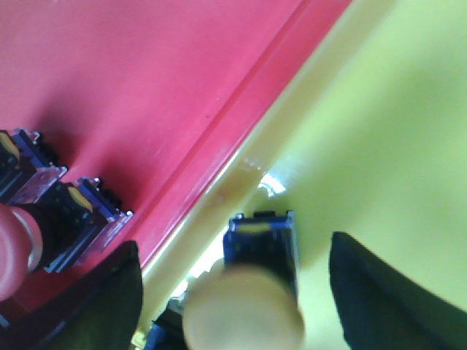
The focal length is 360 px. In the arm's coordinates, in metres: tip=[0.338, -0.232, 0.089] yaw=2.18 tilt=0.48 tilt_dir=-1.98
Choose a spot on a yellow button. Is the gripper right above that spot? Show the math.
Yellow button: at (244, 314)
Where the gripper would land: (238, 264)
Offset right in the picture ≈ 0.005 m
Offset up in the picture ≈ -0.012 m
Picture right, in the arm's axes = (cos(yaw), sin(yaw)) = (cos(2.18), sin(2.18)) = (-0.572, 0.820)
Picture up, in the arm's axes = (-sin(yaw), cos(yaw)) = (-0.820, -0.572)
Move = offset right · picture right + offset up · picture up = 0.005 · (-0.572, 0.820) + (-0.012) · (-0.820, -0.572) = (0.007, 0.011) m
New position = tip + move = (0.338, -0.232) + (0.007, 0.011) = (0.345, -0.221) m
Length of the move = √(0.007² + 0.011²) = 0.013 m
Lined up (within 0.02 m)? 0.013 < 0.02, so yes
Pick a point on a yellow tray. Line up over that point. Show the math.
Yellow tray: at (379, 131)
Where the gripper would land: (238, 264)
Offset right in the picture ≈ 0.053 m
Offset up in the picture ≈ 0.048 m
Picture right, in the arm's axes = (cos(yaw), sin(yaw)) = (cos(2.18), sin(2.18)) = (-0.572, 0.820)
Picture up, in the arm's axes = (-sin(yaw), cos(yaw)) = (-0.820, -0.572)
Move = offset right · picture right + offset up · picture up = 0.053 · (-0.572, 0.820) + 0.048 · (-0.820, -0.572) = (-0.070, 0.016) m
New position = tip + move = (0.338, -0.232) + (-0.070, 0.016) = (0.268, -0.216) m
Length of the move = √((-0.070)² + 0.016²) = 0.072 m
Lined up to begin with (within 0.02 m)? 0.072 ≥ 0.02, so no
